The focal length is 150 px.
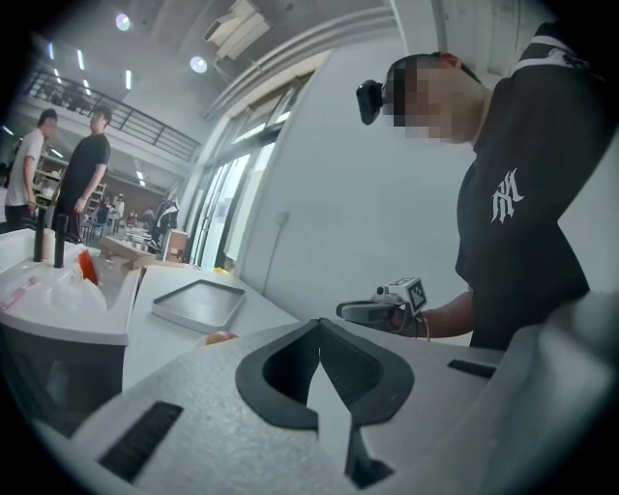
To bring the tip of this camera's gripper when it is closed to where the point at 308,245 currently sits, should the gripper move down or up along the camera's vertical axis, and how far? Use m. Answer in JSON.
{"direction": "up", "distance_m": 0.077}

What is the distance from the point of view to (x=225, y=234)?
81.52 inches

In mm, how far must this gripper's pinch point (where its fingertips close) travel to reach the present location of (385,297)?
233

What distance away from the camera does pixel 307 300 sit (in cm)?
79.4

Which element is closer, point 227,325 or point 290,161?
point 227,325

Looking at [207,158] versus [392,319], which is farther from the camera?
[207,158]

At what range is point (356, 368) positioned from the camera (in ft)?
0.21

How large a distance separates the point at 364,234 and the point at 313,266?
1.051 feet

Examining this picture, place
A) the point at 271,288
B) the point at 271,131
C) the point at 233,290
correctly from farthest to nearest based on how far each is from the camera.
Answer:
the point at 271,131 → the point at 271,288 → the point at 233,290

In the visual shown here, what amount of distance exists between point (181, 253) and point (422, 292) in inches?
154.16

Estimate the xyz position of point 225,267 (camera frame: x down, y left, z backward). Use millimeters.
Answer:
(271, 1268, -1986)

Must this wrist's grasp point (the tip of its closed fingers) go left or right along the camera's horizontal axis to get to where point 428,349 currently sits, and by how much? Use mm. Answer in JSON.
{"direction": "right", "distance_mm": 52}

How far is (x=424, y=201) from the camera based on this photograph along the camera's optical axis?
1.849ft

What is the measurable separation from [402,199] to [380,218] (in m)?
0.14

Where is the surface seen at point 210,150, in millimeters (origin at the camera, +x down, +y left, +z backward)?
(-2665, 2702, -3015)

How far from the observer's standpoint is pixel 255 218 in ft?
3.71

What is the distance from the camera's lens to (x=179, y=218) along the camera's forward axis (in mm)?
2872

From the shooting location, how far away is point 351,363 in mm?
69

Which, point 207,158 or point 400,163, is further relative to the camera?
point 207,158

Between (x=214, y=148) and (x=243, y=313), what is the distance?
4.55m

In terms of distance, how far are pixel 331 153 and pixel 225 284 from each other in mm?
1121

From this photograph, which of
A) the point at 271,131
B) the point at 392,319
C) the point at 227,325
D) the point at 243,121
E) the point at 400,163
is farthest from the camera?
the point at 243,121

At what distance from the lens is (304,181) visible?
0.94 meters

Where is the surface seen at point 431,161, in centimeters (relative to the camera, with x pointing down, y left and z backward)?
(-44.5, -61.5, -54.9)

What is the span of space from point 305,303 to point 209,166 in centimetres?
408.5

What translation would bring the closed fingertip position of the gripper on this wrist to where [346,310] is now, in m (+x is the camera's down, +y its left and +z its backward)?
(0.061, -0.058, -0.144)

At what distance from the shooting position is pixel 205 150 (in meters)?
2.92
